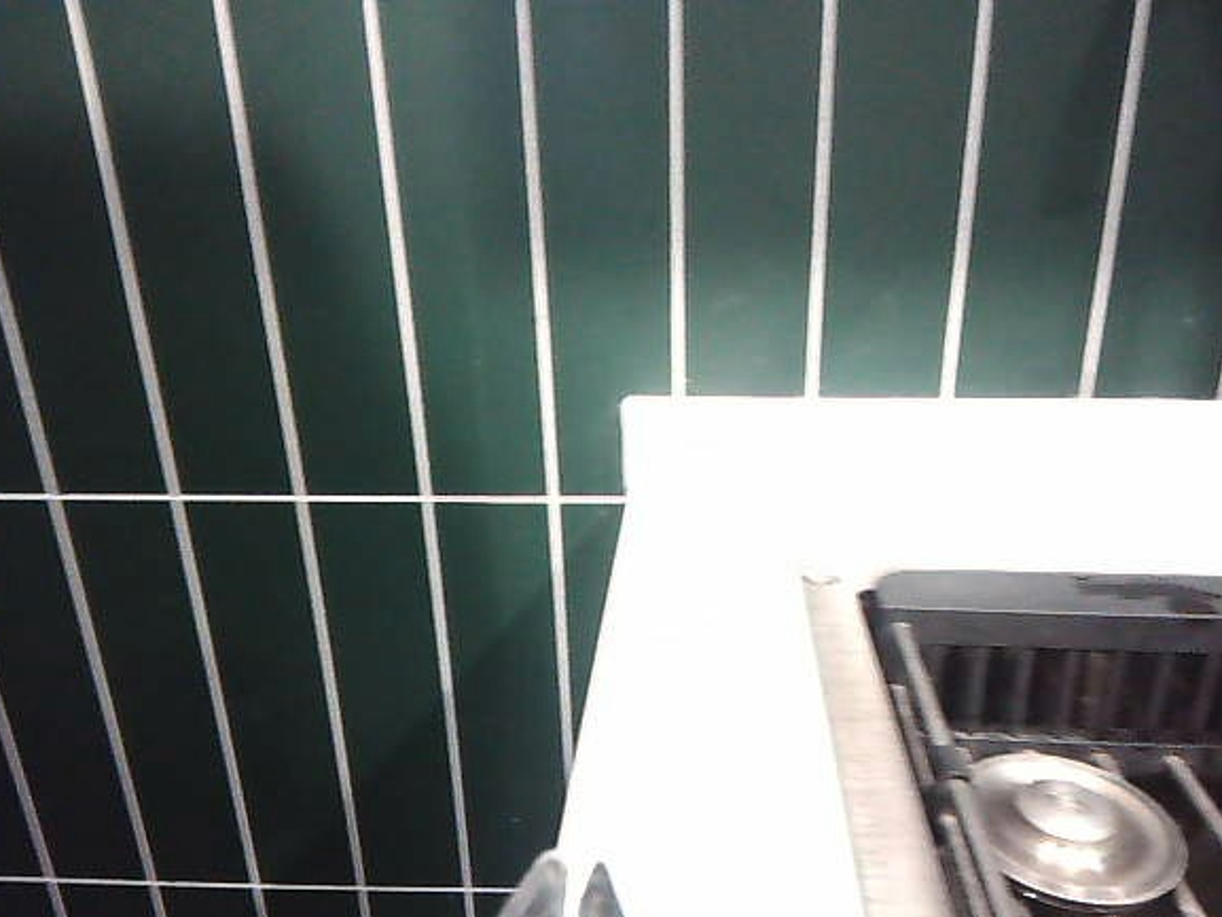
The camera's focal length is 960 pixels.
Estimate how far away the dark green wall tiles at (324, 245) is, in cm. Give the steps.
Physical span ≈ 6.5 cm
Endpoints: (270, 252), (384, 239)
Apparent span = √((384 − 270)² + (252 − 239)²) = 115 px
Distance = focal length × physical span ÷ apparent span = 960 × 6.5 ÷ 115 = 54.3 cm
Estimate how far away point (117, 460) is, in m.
0.59
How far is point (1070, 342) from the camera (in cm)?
54.0
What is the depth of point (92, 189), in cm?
52.9
